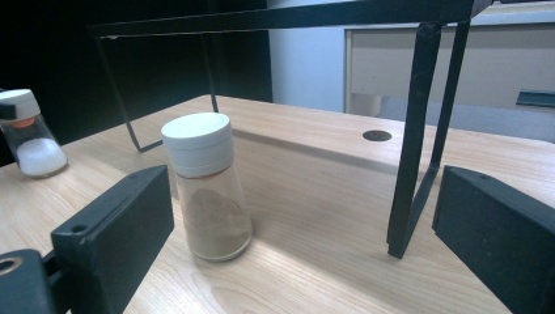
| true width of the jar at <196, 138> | 61 mm |
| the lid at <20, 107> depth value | 515 mm |
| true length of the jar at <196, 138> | 164 mm |
